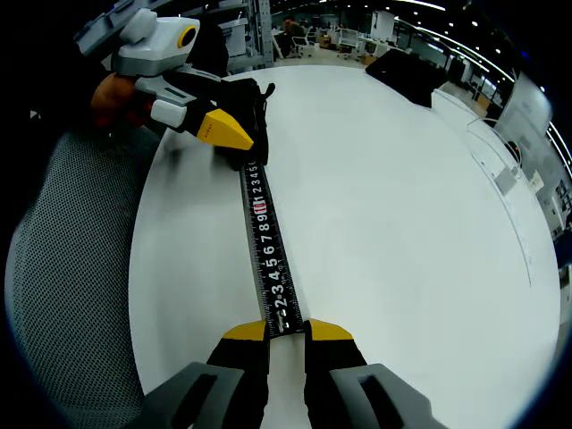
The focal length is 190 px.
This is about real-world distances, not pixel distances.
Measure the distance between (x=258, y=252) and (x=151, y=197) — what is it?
0.160 metres

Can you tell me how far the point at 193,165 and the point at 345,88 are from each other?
0.308 metres

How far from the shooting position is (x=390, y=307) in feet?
0.402

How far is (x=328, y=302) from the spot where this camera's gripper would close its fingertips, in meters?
0.027

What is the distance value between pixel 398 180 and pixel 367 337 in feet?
0.511

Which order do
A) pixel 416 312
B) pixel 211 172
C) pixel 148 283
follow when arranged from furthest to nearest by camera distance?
pixel 211 172
pixel 148 283
pixel 416 312

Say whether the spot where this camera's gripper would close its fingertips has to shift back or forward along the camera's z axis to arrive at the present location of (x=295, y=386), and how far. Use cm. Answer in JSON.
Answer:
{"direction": "back", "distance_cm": 2.6}

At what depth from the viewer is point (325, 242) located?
14.9 centimetres

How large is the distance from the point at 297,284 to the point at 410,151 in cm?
21.7

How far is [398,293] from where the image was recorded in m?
0.126

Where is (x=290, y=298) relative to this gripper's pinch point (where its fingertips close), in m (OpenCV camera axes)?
(-0.003, -0.018, -0.014)

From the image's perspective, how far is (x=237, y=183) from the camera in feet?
0.596

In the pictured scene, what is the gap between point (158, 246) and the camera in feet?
0.508

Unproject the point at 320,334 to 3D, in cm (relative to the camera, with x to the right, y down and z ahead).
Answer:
(1.7, 5.6, 8.5)

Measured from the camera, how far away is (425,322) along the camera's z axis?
4.40 inches

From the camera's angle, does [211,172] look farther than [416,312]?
Yes

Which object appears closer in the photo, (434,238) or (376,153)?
(434,238)

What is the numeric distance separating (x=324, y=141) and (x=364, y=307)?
178mm

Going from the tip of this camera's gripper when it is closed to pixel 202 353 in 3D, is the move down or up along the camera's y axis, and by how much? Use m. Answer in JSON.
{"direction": "down", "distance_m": 0.037}

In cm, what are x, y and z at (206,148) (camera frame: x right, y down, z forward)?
(-10.3, -9.9, 21.1)

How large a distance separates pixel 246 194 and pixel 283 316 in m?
0.110

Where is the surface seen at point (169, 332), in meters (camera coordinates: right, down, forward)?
(-0.100, 0.089, 0.119)

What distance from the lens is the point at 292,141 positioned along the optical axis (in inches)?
8.06

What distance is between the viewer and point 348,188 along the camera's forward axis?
0.564 ft

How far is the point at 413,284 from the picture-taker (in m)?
0.128

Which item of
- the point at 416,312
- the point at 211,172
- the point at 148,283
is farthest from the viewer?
the point at 211,172

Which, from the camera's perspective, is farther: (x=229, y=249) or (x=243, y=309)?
(x=229, y=249)
